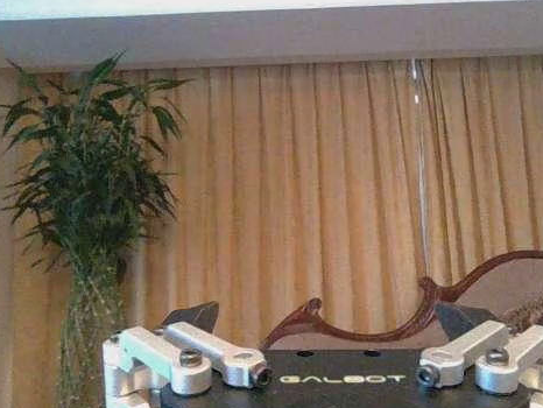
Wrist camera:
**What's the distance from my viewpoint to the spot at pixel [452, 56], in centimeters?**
about 285.8 centimeters

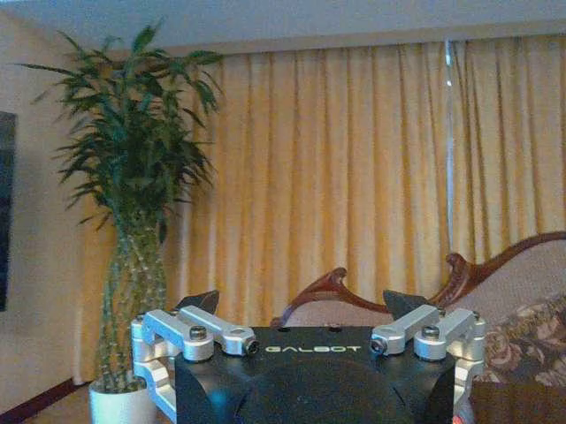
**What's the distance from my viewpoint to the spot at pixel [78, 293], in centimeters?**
about 243.4 centimeters

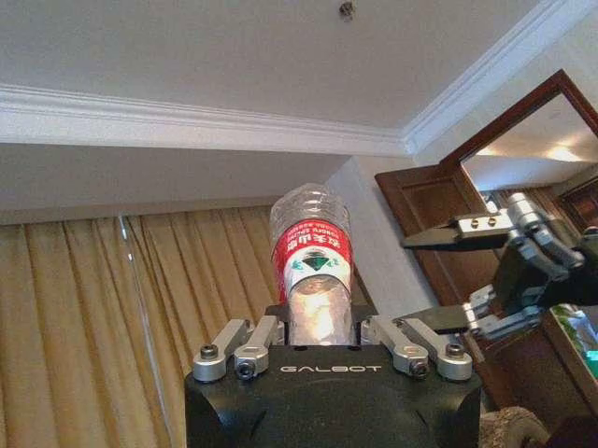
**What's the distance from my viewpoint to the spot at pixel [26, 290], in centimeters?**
about 185.5 centimeters

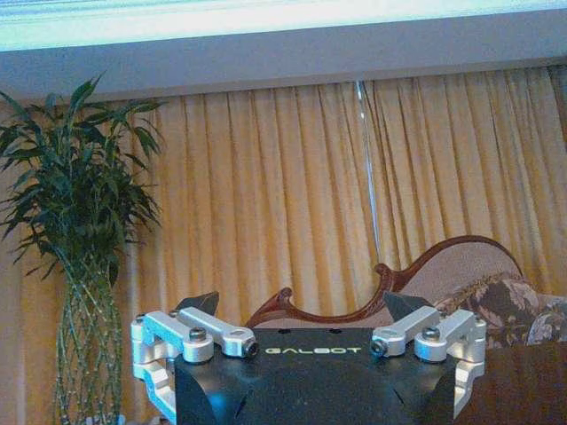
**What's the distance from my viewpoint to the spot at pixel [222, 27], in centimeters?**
about 186.7 centimeters

